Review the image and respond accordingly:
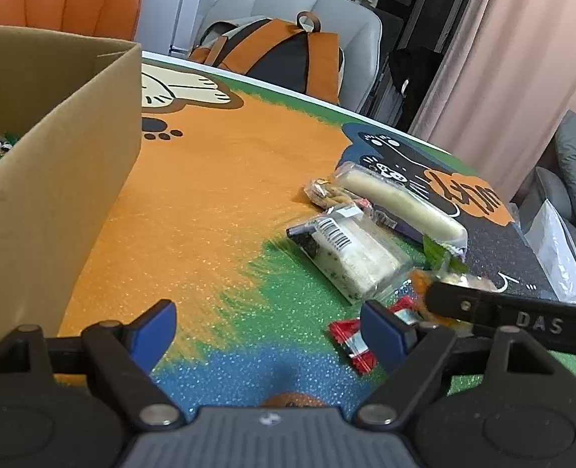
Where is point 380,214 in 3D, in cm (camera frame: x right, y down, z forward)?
(7.9, -1.6, 31.4)

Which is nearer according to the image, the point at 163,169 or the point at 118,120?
the point at 118,120

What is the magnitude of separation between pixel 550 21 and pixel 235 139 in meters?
1.806

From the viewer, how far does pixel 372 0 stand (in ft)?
6.921

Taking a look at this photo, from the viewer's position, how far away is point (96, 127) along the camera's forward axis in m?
0.147

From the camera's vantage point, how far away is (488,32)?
4.211ft

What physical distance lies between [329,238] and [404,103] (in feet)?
5.503

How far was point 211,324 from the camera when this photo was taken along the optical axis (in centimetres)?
19.1

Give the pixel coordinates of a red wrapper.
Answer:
(353, 341)

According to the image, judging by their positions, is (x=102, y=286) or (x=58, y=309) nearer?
(x=58, y=309)

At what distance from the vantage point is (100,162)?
0.160 metres

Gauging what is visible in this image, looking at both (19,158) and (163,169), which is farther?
(163,169)

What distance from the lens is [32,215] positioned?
10.2cm

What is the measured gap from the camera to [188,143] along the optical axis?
1.057 feet

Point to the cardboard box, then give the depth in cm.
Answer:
[22,182], 9.3 cm

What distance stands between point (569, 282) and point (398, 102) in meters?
1.168

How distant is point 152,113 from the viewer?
1.129ft

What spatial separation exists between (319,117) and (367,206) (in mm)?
224

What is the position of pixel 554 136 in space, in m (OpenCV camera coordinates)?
(1.525, -0.528, 1.678)
